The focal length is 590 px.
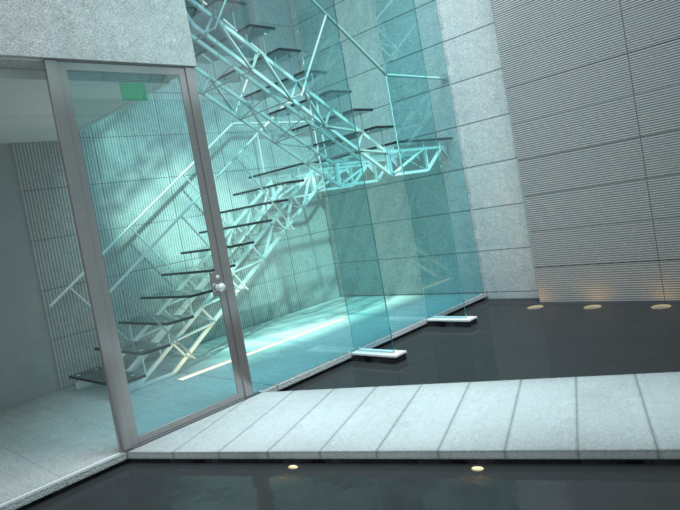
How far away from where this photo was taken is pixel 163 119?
340 centimetres

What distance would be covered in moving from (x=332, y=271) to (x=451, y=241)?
1083 millimetres

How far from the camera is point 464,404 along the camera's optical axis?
9.48 ft

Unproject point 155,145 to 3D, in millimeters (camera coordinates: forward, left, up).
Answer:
(3349, 1052, 509)

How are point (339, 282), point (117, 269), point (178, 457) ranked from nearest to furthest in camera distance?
point (178, 457), point (117, 269), point (339, 282)

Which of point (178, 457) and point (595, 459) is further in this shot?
point (178, 457)

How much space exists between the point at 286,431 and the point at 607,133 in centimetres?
331

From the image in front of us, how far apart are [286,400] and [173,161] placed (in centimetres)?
154

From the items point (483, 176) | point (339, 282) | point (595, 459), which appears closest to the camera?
point (595, 459)

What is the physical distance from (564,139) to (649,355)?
6.72 ft

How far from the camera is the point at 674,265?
14.2 feet

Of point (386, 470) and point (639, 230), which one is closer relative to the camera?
point (386, 470)

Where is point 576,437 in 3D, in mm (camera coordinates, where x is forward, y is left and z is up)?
(2328, -934, -802)

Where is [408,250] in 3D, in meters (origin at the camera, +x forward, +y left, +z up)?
(4.90, -0.57, -0.13)

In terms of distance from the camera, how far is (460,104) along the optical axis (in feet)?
18.2

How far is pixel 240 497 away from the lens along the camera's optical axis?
96.6 inches

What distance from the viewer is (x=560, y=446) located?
2274 mm

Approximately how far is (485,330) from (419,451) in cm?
218

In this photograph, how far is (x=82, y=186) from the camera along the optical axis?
3031 millimetres

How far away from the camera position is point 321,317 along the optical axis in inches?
163

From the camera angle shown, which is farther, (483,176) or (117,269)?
(483,176)

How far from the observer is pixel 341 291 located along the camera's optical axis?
14.1 feet

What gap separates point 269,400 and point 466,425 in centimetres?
131
